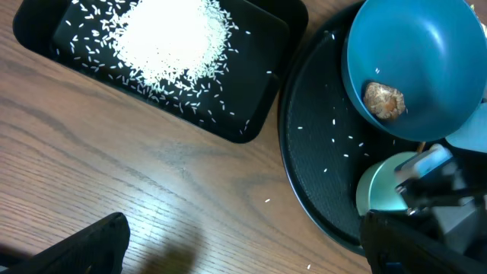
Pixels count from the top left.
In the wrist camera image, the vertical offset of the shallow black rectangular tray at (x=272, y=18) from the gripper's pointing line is 70 millimetres up.
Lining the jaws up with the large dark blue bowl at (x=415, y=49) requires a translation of 241 millimetres to the right and 31 millimetres up.
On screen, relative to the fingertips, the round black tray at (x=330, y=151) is higher.
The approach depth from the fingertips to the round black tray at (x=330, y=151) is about 219 millimetres.
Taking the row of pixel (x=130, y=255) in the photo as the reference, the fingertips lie above it.
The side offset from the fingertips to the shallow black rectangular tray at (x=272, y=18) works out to 35 millimetres to the right.
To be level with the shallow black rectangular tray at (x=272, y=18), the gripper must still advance 288 millimetres.
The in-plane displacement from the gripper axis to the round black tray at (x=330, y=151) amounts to 114 millimetres to the right and 91 millimetres down.
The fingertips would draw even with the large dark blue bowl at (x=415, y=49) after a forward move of 298 millimetres.
